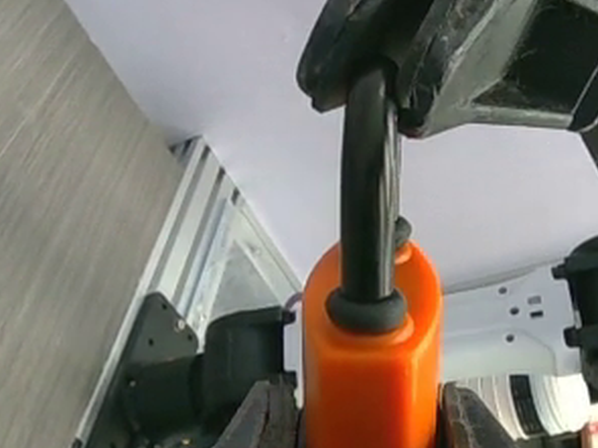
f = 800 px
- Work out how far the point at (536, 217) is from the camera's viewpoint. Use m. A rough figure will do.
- 0.84 m.
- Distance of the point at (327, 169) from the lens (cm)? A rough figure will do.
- 85 cm.
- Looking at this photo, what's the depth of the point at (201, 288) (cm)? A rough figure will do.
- 76 cm.
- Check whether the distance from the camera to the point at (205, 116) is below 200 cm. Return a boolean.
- True
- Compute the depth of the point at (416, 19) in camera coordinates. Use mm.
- 114 mm.
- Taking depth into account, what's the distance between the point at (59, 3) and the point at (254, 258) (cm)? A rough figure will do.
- 32 cm.
